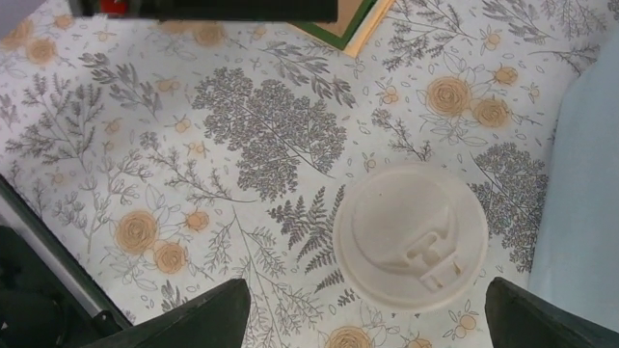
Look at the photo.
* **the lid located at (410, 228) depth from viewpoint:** 23.4 centimetres
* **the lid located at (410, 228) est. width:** 8.7 centimetres
